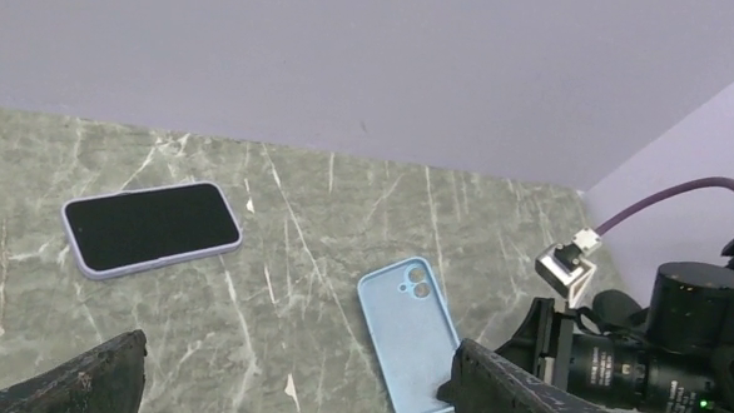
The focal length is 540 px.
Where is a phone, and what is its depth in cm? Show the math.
Pixel: (138, 230)
Edge pixels: (69, 243), (229, 208)
Size in pixels = √((229 - 69)² + (243 - 208)²) = 164 px
True size ≈ 15.0 cm
Distance = focal length × true size / size in pixels = 540 × 15.0 / 164 = 49.4 cm
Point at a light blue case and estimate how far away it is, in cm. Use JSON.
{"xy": [407, 314], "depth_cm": 57.1}
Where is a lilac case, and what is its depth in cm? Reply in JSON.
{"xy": [219, 249], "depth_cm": 50.7}
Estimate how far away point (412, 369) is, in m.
0.544
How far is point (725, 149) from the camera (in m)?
0.740
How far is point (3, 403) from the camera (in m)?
0.094
